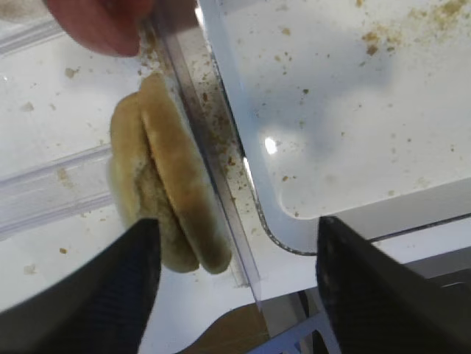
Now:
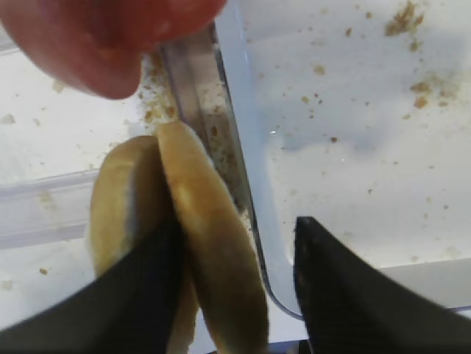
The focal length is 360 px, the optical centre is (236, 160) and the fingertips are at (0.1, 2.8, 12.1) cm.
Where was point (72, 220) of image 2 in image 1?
[87, 195]
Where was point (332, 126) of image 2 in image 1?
[303, 79]
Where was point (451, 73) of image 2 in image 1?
[392, 21]
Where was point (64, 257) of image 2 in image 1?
[82, 234]
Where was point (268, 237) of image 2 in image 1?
[263, 190]
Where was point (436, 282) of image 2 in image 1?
[413, 209]
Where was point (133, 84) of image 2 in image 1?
[134, 47]
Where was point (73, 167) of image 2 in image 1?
[86, 145]
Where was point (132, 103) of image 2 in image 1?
[134, 80]
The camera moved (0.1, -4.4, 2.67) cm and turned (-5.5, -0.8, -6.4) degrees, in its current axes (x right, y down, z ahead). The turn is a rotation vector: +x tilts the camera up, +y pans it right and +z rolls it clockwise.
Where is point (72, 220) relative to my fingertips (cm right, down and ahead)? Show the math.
In image 1: (87, 195)
Lens distortion: small
Corrected for the turn = (87, 195) rotated by (5.5, 0.8, 6.4) degrees = (92, 144)
Shift in y = 144 - 220 = -76 px
Pixels from centre = 144 - 160 = -16 px
Depth = (focal length · move down - pixels from centre · move ahead) / shift = (360 · (-4.4) - (-16) · 2.67) / (-76) = (-1584 - (-42.72)) / (-76) = -1541.28 / (-76) = 20.3 cm
Right of the camera = (x - centre x) · depth / focal length = (72 - 236) · 20.3 / 360 = -9.2 cm
Down from the camera = (y - centre y) · depth / focal length = (220 - 160) · 20.3 / 360 = 3.4 cm
Offset = (right, down, depth) - fingertips = (-9.2, 3.4, 20.3) - (0.1, 2.8, 12.1) = (-9.3, 0.6, 8.2) cm
Between the fingers? no
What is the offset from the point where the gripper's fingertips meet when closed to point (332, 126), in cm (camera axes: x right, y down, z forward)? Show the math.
In image 1: (303, 79)
Lens distortion: small
Corrected for the turn = (303, 79) rotated by (5.5, 0.8, 6.4) degrees = (321, 50)
Shift in y = 50 - 126 = -76 px
Pixels from centre = 50 - 160 = -110 px
Depth = (focal length · move down - pixels from centre · move ahead) / shift = (360 · (-4.4) - (-110) · 2.67) / (-76) = (-1584 - (-293.7)) / (-76) = -1290.3 / (-76) = 17.0 cm
Right of the camera = (x - centre x) · depth / focal length = (332 - 236) · 17.0 / 360 = 4.5 cm
Down from the camera = (y - centre y) · depth / focal length = (126 - 160) · 17.0 / 360 = -1.6 cm
Offset = (right, down, depth) - fingertips = (4.5, -1.6, 17.0) - (0.1, 2.8, 12.1) = (4.4, -4.4, 4.9) cm
Between the fingers? no
